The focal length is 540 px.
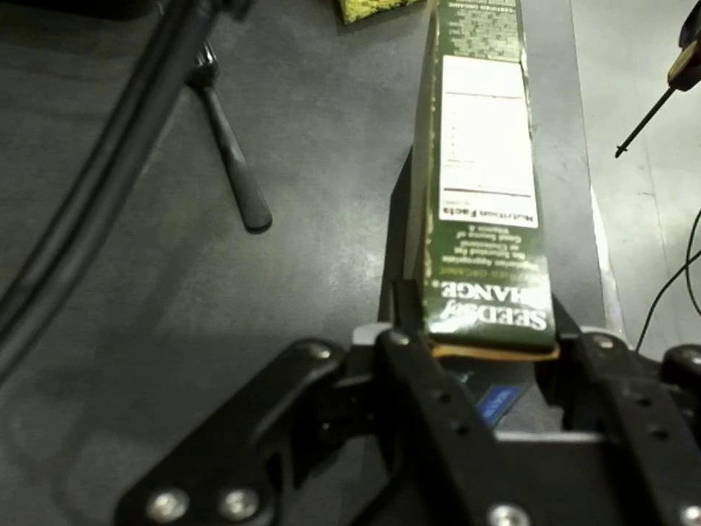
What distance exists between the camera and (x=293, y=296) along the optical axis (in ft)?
0.917

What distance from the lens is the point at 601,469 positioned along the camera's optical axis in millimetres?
87

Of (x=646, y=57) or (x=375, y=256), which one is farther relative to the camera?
(x=646, y=57)

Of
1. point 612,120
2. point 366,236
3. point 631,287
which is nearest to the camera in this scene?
point 366,236

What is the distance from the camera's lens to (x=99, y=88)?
0.333 m

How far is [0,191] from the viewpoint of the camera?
0.301 metres

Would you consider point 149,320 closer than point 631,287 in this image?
Yes

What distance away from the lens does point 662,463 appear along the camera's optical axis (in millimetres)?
78

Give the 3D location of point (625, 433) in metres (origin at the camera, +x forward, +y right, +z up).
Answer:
(0.087, 0.046, -0.028)

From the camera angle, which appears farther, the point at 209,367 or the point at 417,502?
the point at 209,367

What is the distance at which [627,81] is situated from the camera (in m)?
1.581

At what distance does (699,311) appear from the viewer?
4.025 ft

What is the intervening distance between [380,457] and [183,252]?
0.479 feet

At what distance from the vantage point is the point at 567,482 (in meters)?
0.084

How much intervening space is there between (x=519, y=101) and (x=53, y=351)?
0.238 metres

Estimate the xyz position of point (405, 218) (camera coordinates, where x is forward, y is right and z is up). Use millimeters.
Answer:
(302, 31, 25)

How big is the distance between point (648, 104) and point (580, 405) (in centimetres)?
171.9

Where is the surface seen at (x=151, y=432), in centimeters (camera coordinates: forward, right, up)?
(24.9, -9.0, -7.7)

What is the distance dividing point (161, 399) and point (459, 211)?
0.567 ft

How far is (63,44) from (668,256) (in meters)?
1.411

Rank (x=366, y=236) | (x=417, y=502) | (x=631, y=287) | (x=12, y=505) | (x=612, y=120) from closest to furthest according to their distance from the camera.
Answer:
(x=417, y=502) < (x=12, y=505) < (x=366, y=236) < (x=631, y=287) < (x=612, y=120)

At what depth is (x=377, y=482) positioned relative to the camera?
24.2 centimetres

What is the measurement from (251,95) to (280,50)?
42 millimetres
